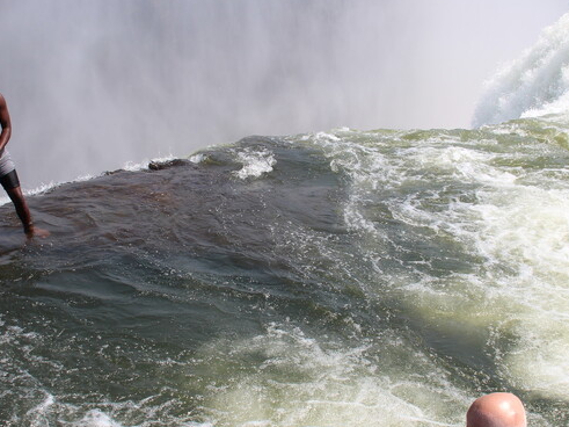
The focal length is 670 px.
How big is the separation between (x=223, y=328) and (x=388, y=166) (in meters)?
5.60

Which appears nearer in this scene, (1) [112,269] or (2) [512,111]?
(1) [112,269]

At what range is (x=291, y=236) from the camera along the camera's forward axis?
802 cm

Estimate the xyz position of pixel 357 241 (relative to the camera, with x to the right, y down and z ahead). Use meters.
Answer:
(0.86, 0.34, 7.87)

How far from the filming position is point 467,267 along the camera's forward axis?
711cm

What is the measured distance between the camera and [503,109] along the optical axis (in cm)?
1745

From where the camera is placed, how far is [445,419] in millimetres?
4761

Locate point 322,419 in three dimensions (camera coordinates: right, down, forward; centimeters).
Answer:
(27, 147, 472)

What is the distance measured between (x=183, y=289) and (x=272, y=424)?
2.32 meters

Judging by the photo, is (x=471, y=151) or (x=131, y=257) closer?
(x=131, y=257)

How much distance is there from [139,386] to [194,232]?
10.5 ft

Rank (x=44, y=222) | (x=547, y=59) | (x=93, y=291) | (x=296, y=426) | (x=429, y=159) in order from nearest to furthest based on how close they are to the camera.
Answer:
(x=296, y=426) < (x=93, y=291) < (x=44, y=222) < (x=429, y=159) < (x=547, y=59)

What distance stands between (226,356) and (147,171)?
5.69 m

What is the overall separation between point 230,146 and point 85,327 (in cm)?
666

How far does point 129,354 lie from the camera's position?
552 centimetres

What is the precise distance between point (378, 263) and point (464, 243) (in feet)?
3.74

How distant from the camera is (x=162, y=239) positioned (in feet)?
25.8

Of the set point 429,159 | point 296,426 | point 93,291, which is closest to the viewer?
point 296,426

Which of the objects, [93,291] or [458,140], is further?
[458,140]

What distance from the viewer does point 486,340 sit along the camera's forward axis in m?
5.73

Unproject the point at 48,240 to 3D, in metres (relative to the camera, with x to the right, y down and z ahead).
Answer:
(-2.78, 0.32, 7.71)

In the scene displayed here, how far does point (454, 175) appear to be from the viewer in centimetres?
1001

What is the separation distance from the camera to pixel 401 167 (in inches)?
419
